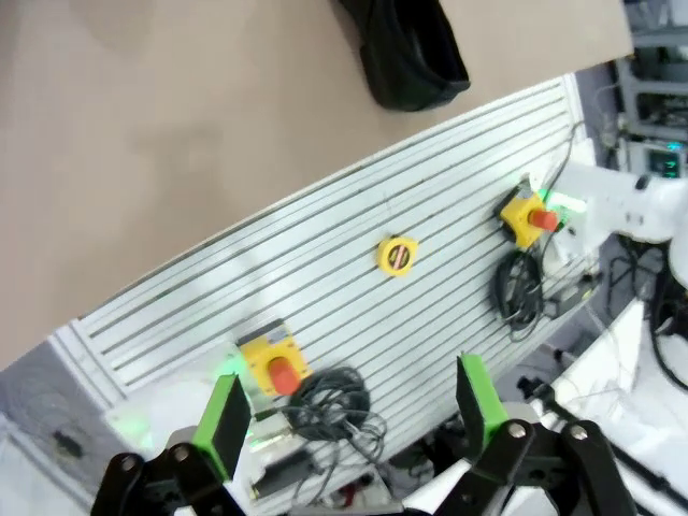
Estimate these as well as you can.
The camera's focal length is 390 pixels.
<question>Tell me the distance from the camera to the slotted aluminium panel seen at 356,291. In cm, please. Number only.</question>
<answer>59.9</answer>
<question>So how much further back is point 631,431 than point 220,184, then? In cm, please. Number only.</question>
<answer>39.3</answer>
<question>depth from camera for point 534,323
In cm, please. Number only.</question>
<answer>76.3</answer>
